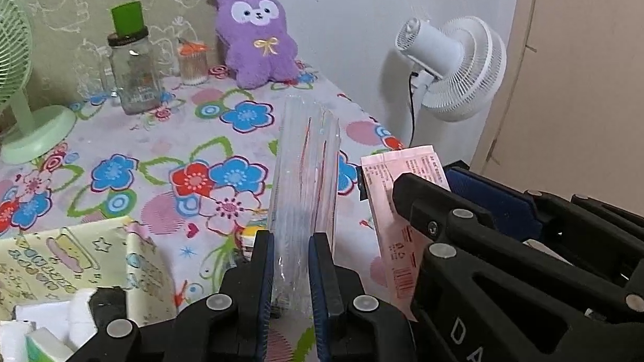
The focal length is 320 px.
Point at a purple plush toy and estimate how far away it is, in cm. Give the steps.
Position in the image: (258, 34)
Endpoints: (218, 41), (287, 29)
Apparent size = √((287 - 218)² + (41 - 29)²) = 70 px
True size ≈ 13.0 cm
Depth = focal length · true size / apparent size = 320 · 13.0 / 70 = 59.4 cm
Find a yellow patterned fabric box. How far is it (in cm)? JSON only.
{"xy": [38, 288], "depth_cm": 20.6}
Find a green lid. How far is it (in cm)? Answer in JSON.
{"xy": [128, 20], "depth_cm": 42.9}
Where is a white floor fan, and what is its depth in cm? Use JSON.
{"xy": [452, 68], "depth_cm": 68.4}
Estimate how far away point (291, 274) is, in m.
0.123
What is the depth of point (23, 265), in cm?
18.9
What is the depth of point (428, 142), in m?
1.167
